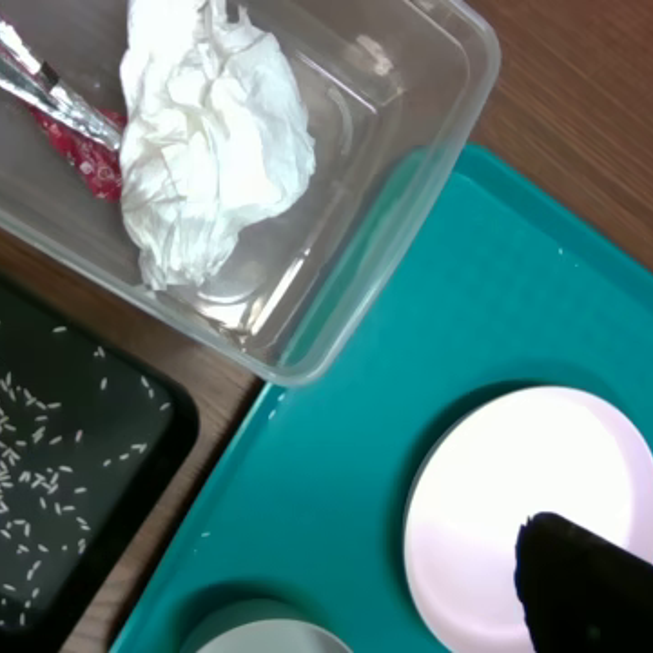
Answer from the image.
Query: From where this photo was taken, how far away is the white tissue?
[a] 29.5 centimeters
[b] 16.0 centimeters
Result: a
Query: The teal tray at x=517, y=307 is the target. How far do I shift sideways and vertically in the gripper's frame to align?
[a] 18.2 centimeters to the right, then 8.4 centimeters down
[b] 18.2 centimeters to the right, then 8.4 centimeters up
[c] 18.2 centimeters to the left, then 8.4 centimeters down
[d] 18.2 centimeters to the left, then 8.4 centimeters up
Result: a
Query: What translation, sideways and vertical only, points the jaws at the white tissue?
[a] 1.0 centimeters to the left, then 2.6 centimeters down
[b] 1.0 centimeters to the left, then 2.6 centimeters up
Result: b
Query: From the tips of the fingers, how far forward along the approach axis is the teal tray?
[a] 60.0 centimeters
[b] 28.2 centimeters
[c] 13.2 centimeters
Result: b
